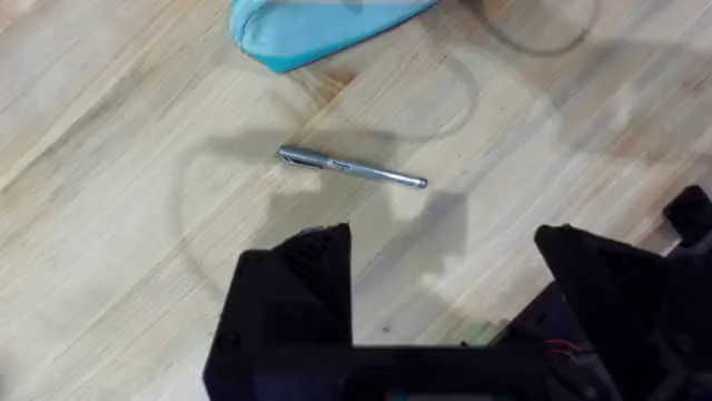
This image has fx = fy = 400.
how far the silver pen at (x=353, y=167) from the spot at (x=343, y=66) About 3.7 inches apart.
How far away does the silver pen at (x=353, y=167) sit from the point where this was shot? 14.9 inches.
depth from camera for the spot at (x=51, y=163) 14.0 inches, roughly.
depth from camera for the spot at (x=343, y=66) About 14.8 inches.
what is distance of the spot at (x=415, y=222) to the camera Roughly 15.6 inches from the viewpoint.
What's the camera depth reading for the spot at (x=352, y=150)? It's roughly 15.1 inches from the lens.
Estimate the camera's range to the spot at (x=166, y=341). The spot at (x=166, y=341) sits about 14.9 inches away.
